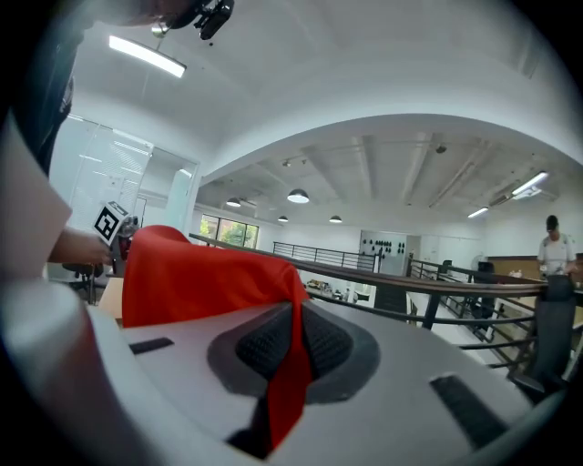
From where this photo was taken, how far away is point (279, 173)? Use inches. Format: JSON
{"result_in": 191.3}
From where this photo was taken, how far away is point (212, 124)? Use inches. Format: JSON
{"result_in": 91.0}
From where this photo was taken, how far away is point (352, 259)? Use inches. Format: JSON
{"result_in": 248.2}
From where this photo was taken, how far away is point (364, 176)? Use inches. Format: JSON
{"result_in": 166.5}
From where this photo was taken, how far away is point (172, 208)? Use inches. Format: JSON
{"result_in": 85.0}
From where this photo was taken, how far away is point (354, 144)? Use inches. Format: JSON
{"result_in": 117.3}
